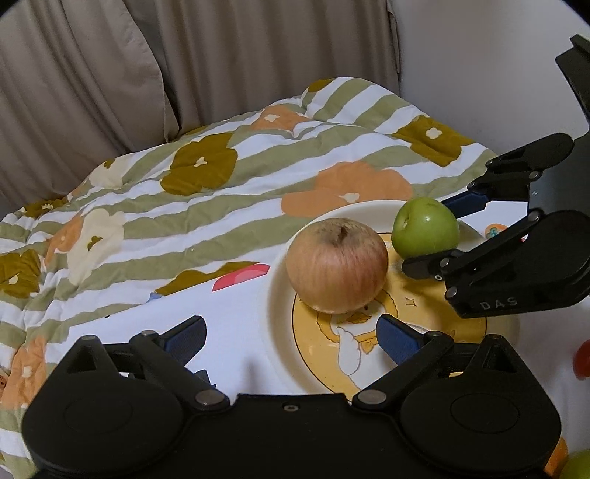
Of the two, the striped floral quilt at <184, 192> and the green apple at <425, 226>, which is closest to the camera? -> It's the green apple.
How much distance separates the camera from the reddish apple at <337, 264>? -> About 17.1 cm from the camera.
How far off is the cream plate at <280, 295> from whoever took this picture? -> About 21.3 cm from the camera.
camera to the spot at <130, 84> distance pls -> Roughly 72.3 cm.
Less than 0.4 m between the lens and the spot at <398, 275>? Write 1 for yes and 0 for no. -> 1
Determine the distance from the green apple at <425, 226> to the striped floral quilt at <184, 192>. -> 68.8 cm or so.
